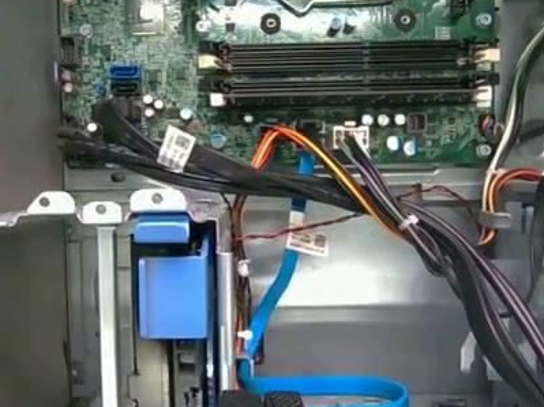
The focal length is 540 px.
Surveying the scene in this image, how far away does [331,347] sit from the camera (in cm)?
33.5

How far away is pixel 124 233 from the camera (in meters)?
0.175

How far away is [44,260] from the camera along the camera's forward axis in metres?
0.279

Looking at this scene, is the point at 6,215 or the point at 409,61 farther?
the point at 409,61

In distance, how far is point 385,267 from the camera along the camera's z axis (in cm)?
33.5

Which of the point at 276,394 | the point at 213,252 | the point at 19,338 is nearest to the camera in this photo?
the point at 276,394

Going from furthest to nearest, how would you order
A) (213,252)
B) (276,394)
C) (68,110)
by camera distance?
1. (68,110)
2. (213,252)
3. (276,394)

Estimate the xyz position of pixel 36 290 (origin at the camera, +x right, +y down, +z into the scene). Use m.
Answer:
(-0.120, 0.045, 0.265)

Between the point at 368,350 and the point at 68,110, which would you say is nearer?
the point at 68,110

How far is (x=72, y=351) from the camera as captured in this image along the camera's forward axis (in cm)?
31.7

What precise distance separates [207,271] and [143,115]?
15.6 cm

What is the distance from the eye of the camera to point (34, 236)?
266mm

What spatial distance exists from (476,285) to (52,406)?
22.1 centimetres

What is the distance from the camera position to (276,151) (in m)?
0.306

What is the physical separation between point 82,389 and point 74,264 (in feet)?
0.251

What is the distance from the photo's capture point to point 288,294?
1.090 feet

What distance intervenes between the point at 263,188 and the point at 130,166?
2.55 inches

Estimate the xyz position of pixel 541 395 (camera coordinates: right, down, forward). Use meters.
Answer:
(0.100, 0.072, 0.208)

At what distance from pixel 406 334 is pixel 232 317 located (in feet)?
0.605

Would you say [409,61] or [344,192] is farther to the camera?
[409,61]

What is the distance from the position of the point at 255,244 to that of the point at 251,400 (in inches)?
6.88

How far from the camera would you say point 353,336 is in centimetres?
33.5

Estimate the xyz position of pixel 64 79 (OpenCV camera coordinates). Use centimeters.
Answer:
(-11.7, -7.0, 29.5)
